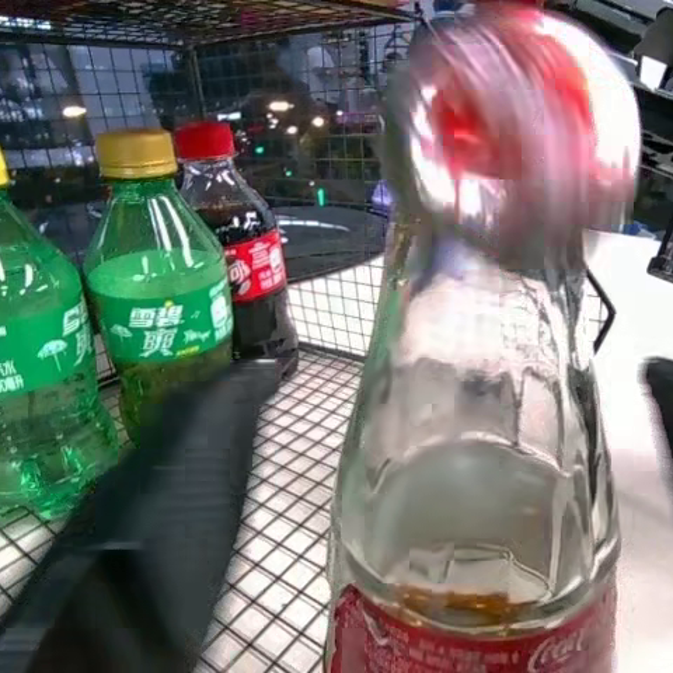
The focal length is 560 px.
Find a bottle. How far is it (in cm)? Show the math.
Position in the image: (154, 265)
Endpoints: (90, 297), (223, 262)
Size in the image = √((223 − 90)² + (297 − 262)²) = 138 px
Physical size ≈ 5.7 cm
Distance from the camera = focal length × physical size / size in the image = 560 × 5.7 / 138 = 23.1 cm
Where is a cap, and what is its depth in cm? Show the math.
Position in the image: (136, 153)
Endpoints: (133, 129), (138, 178)
Size in the image = √((138 − 133)² + (178 − 129)²) = 49 px
Physical size ≈ 1.9 cm
Distance from the camera = focal length × physical size / size in the image = 560 × 1.9 / 49 = 21.7 cm
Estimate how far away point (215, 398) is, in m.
0.08
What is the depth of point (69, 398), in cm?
23.2
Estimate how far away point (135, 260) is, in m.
0.23
